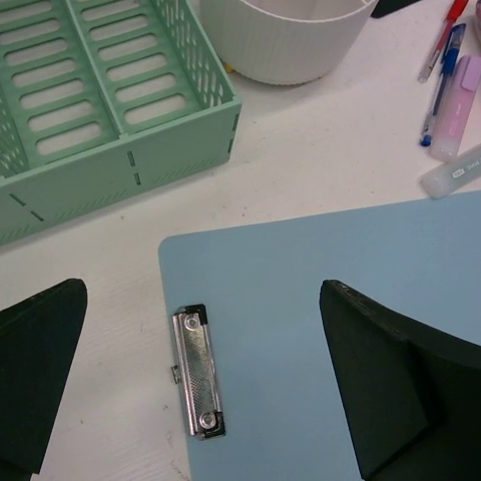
If a marble started at the blue clipboard at pixel (433,260) and rolled straight toward the right edge of the photo, would it cross the photo's centre line?

no

Suppose a coordinate system puts the red pen at pixel (438,49) at a lower x than the white divided cup at pixel (280,42). Toward which image side, right or left, does x increase?

left

